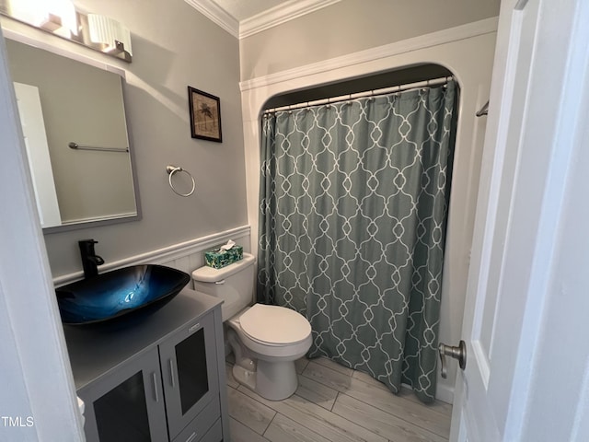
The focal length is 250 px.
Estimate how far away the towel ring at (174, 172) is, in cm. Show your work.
Edge pixels: (180, 167), (180, 196)
Real span ≈ 17.0 cm
Span in the image = 196 − 167 = 29 px
Depth = focal length × real span ÷ span in the image = 250 × 17.0 ÷ 29 = 146.6 cm
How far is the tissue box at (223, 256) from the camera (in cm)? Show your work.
Edge pixels: (204, 260), (243, 254)
Real span ≈ 25.6 cm
Span in the image = √((243 − 204)² + (260 − 254)²) = 39 px
Depth = focal length × real span ÷ span in the image = 250 × 25.6 ÷ 39 = 164.1 cm
